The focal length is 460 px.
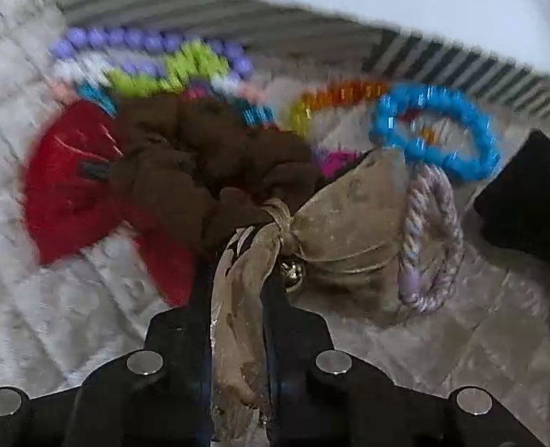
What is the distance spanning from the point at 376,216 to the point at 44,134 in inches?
4.81

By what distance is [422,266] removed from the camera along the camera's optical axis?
0.169 metres

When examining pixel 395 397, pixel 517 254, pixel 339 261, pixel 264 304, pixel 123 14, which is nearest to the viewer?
pixel 395 397

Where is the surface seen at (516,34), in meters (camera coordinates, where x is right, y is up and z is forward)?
(0.163, 0.119, 0.256)

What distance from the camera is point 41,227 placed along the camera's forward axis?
0.146 metres

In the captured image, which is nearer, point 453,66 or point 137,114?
point 137,114

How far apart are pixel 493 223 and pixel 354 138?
0.072 m

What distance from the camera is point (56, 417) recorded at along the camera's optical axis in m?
0.070

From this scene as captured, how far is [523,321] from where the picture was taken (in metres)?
0.187

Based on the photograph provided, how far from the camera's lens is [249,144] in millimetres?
150

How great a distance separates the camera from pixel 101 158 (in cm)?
15.3

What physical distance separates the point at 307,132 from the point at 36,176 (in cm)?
11.1

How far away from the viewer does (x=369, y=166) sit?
143 mm

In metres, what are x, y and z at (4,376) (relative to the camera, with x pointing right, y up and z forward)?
(-0.092, -0.057, 0.134)

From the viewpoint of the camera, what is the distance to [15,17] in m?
0.183

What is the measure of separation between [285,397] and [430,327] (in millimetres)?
117

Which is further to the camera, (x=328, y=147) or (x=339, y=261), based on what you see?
(x=328, y=147)

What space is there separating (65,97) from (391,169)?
0.134 meters

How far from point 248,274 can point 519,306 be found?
0.464 feet

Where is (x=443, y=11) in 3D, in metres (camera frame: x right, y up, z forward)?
(0.105, 0.124, 0.243)

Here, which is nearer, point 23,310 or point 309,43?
point 23,310

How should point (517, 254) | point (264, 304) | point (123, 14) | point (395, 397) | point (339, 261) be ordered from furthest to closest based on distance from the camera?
point (517, 254), point (123, 14), point (339, 261), point (264, 304), point (395, 397)

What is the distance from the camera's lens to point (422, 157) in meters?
0.191
